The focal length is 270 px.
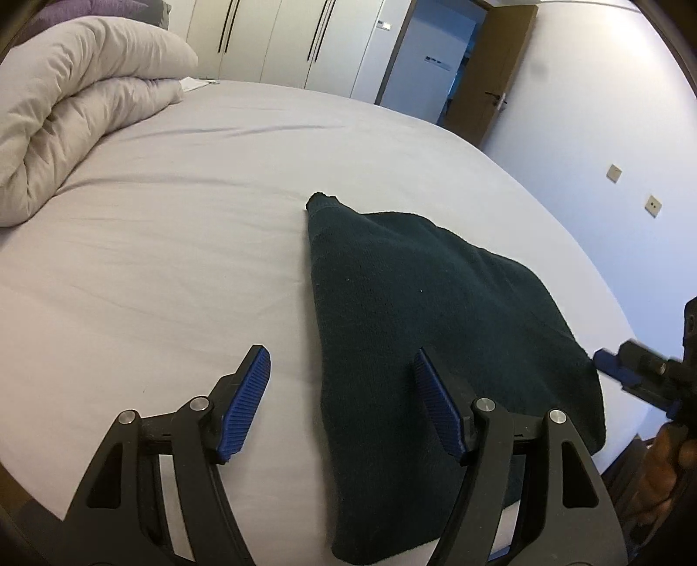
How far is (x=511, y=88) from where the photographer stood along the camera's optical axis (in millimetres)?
1813

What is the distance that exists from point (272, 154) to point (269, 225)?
221mm

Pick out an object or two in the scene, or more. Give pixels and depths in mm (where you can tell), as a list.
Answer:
- bed (183, 244): 235 mm
- dark green garment (435, 331)

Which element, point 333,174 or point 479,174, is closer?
point 333,174

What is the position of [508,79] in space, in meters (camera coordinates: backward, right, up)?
(-1.740, 1.649, 2.065)

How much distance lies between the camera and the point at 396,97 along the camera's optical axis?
263.2cm

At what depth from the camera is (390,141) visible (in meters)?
0.688

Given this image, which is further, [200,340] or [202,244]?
[202,244]

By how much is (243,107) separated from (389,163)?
49.4cm

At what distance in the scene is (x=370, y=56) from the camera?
173.8 centimetres

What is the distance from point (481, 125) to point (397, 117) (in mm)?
1915

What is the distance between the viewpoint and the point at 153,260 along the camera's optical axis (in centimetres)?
21.1

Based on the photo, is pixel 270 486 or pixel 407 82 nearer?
pixel 270 486

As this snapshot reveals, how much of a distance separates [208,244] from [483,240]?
405 millimetres

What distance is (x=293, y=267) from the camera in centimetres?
25.4

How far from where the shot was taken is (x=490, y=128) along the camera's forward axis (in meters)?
2.176

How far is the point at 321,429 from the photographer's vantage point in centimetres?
15.9

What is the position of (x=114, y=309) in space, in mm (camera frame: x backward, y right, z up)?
(-166, -190, -20)
